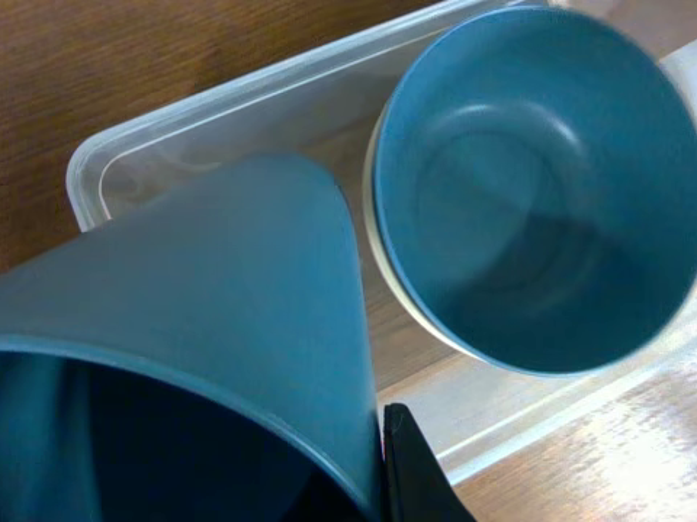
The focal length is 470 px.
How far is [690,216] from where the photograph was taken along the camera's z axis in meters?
0.220

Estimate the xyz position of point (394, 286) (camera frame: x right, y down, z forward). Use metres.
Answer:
(0.022, 0.012, 0.221)

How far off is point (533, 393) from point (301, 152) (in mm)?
214

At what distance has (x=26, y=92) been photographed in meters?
0.278

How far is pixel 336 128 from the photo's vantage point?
286 mm

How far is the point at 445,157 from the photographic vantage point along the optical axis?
266 millimetres

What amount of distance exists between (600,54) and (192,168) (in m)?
0.206

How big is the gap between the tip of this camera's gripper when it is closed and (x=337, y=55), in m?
0.154

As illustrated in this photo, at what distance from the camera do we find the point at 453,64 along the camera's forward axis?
22.1 cm

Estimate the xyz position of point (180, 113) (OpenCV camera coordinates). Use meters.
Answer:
(-0.064, -0.056, 0.185)

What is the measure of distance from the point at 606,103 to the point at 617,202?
0.054m

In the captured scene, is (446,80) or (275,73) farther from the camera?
(446,80)

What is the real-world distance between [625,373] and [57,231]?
31.0cm

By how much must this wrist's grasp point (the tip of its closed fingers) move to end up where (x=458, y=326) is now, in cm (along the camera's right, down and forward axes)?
(5.3, 0.1, 15.5)

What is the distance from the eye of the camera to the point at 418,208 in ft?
0.869

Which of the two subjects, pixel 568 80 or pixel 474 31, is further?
pixel 568 80

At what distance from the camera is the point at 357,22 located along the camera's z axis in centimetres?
29.5

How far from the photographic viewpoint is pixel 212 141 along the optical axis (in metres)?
0.215

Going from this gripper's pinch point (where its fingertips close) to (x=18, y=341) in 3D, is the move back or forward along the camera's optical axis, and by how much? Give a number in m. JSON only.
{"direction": "back", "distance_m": 0.038}

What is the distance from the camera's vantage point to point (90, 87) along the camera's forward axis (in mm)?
281

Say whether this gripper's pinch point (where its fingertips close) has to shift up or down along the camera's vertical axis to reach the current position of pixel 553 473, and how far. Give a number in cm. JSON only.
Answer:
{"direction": "down", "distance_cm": 10.8}

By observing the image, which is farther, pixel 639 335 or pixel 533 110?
pixel 533 110

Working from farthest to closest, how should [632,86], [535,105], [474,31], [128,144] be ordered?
[535,105] > [632,86] > [474,31] > [128,144]

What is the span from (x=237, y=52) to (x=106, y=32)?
74mm

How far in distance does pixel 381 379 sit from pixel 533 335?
0.099 meters

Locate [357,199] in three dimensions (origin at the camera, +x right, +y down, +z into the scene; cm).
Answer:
(0.6, -3.8, 28.8)

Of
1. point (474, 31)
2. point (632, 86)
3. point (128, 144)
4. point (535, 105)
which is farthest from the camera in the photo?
point (535, 105)
